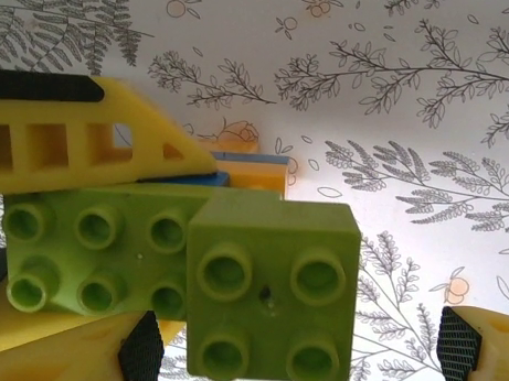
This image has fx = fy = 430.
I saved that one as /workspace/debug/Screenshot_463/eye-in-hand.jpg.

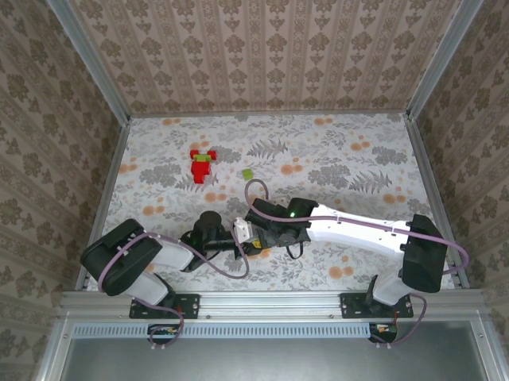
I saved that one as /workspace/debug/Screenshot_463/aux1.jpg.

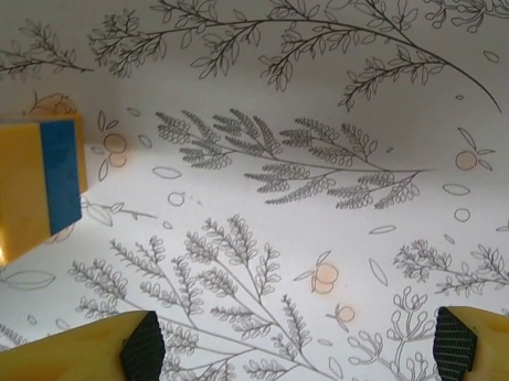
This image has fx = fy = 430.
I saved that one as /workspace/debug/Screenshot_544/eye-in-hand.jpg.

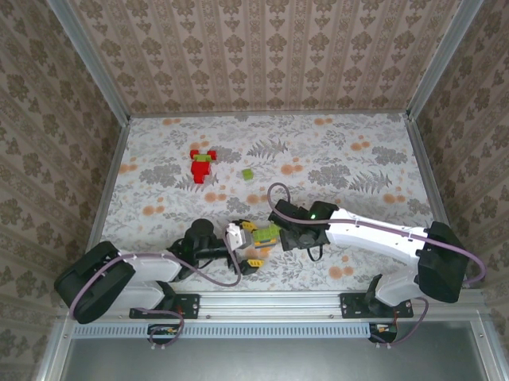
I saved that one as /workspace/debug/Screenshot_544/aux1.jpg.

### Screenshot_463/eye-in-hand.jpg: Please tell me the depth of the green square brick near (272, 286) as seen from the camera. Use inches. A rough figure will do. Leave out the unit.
3

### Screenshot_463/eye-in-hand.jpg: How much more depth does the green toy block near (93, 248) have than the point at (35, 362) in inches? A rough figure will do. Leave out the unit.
1

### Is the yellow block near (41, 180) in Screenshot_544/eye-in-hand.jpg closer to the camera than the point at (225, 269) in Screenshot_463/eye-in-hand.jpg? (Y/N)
N

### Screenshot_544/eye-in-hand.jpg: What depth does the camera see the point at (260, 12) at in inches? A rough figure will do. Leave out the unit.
6

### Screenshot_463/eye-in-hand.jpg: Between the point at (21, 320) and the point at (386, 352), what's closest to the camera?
point at (21, 320)

